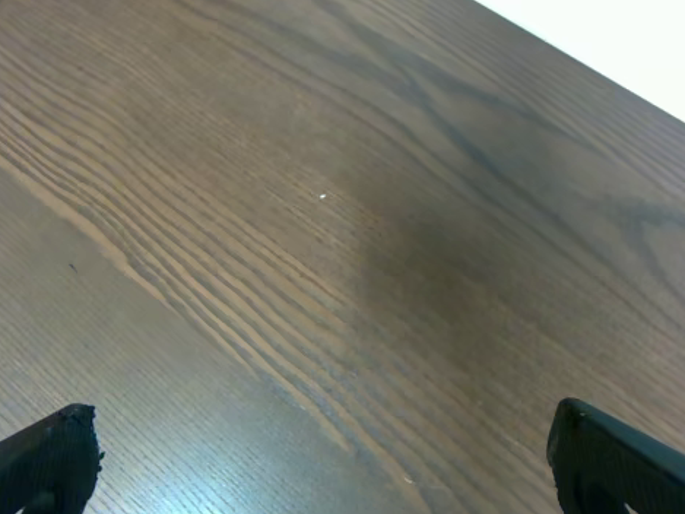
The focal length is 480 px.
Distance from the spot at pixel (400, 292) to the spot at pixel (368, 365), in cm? 5.5 centimetres
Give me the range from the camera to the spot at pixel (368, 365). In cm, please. 31.6 centimetres
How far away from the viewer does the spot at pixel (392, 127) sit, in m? 0.368 metres
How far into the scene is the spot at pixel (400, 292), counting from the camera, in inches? 13.1 inches
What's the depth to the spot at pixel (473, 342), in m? 0.325 metres
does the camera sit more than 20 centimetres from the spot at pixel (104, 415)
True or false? True
